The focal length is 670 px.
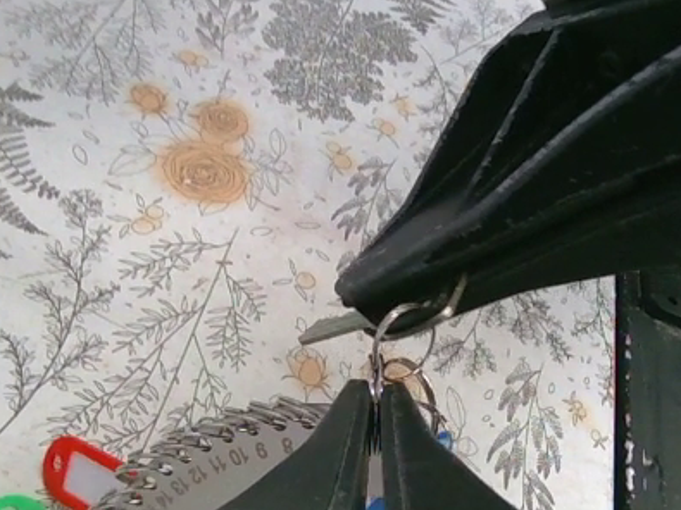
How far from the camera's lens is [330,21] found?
0.46m

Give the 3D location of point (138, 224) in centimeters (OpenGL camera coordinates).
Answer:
(-9.0, 1.3, -30.8)

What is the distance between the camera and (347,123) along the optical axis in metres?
0.40

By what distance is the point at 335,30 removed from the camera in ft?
1.49

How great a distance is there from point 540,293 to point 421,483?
29.0 centimetres

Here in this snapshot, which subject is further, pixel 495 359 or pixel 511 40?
pixel 495 359

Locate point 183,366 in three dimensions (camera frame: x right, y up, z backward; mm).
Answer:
(-63, -45, -271)

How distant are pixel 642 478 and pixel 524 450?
0.06 meters

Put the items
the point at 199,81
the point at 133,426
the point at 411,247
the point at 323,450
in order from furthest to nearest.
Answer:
the point at 199,81 → the point at 133,426 → the point at 411,247 → the point at 323,450

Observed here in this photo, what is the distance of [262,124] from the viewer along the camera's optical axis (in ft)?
1.23

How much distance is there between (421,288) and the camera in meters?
0.15

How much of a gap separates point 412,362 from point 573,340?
0.10m

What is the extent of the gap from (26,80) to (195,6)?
0.403 ft

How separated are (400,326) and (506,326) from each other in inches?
7.80

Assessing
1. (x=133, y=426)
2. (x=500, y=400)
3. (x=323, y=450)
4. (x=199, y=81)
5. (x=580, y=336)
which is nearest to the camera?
(x=323, y=450)

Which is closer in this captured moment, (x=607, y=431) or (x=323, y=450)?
(x=323, y=450)

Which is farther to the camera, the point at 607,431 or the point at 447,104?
the point at 447,104

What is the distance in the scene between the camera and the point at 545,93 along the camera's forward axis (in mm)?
152

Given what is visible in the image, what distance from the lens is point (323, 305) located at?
1.017 feet

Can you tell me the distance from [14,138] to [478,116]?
0.24m

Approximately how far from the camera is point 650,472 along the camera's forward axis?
30.3 cm

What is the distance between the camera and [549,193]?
0.13 m

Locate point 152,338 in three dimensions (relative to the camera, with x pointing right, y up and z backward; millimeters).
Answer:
(-76, -34, -274)
